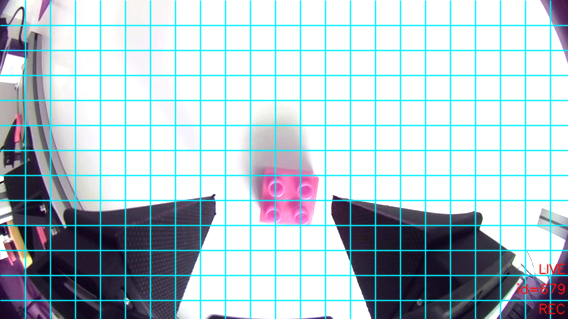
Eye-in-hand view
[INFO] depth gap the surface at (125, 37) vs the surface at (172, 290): 6.9 centimeters.
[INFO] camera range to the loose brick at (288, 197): 11.1 centimeters.
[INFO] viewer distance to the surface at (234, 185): 13.2 centimeters.
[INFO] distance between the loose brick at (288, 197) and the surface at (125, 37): 19.6 centimeters.
